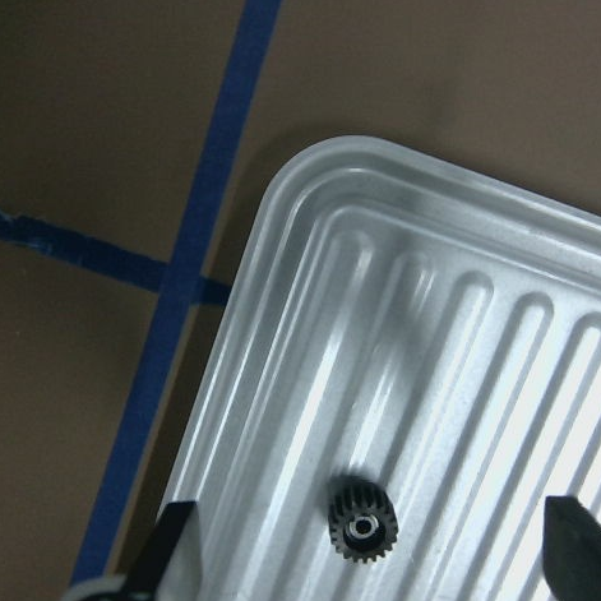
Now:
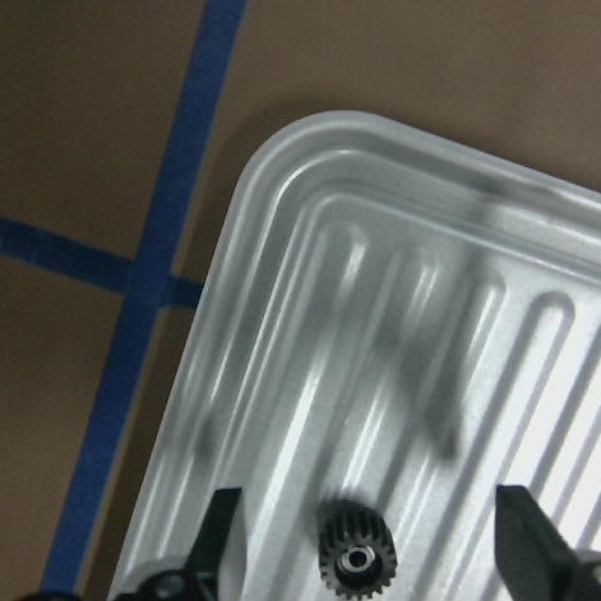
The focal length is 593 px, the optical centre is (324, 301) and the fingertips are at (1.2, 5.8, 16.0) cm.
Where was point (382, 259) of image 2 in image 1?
[386, 263]
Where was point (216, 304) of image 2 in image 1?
[242, 302]
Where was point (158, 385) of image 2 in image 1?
[187, 375]
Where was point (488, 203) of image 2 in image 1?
[478, 215]
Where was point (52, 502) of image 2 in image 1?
[92, 478]
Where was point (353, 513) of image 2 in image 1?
[359, 487]
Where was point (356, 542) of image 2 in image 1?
[362, 511]
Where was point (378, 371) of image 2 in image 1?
[382, 362]
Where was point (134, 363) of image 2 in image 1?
[168, 354]
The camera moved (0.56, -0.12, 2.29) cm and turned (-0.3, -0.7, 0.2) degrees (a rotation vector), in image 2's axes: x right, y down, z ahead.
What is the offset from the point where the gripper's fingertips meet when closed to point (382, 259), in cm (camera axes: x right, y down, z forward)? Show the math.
In image 1: (386, 263)
Lens distortion: small
Corrected for the turn = (386, 263) rotated by (0.3, 0.7, -0.2) degrees = (393, 260)
Shift in x = 393 − 382 = 11 px
Pixels from centre = 393 − 324 = 69 px
Depth = (focal length × move right − pixels from centre × move ahead) ÷ shift = (593 × 0.56 − 69 × 2.29) ÷ 11 = (332.08 − 158.01) ÷ 11 = 174.07 ÷ 11 = 15.8 cm
Right of the camera = (x − centre x) × depth ÷ focal length = (382 − 324) × 15.8 ÷ 593 = 1.5 cm
Down from the camera = (y − centre y) × depth ÷ focal length = (259 − 301) × 15.8 ÷ 593 = -1.1 cm
From the fingertips = (right, down, depth) − fingertips = (1.5, -1.1, 15.8) − (1.2, 5.8, 16.0) = (0.3, -6.9, -0.2) cm
Between the fingers? no
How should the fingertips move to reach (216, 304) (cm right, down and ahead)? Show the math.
In image 1: (242, 302)
Lens distortion: small
Corrected for the turn = (242, 302) rotated by (0.3, 0.7, -0.2) degrees = (249, 299)
Shift in x = 249 − 216 = 33 px
Pixels from centre = 249 − 324 = -75 px
Depth = (focal length × move right − pixels from centre × move ahead) ÷ shift = (593 × 0.56 − (-75) × 2.29) ÷ 33 = (332.08 − (-171.75)) ÷ 33 = 503.83 ÷ 33 = 15.3 cm
Right of the camera = (x − centre x) × depth ÷ focal length = (216 − 324) × 15.3 ÷ 593 = -2.8 cm
Down from the camera = (y − centre y) × depth ÷ focal length = (304 − 301) × 15.3 ÷ 593 = 0.1 cm
From the fingertips = (right, down, depth) − fingertips = (-2.8, 0.1, 15.3) − (1.2, 5.8, 16.0) = (-4.0, -5.7, -0.7) cm
Between the fingers? no
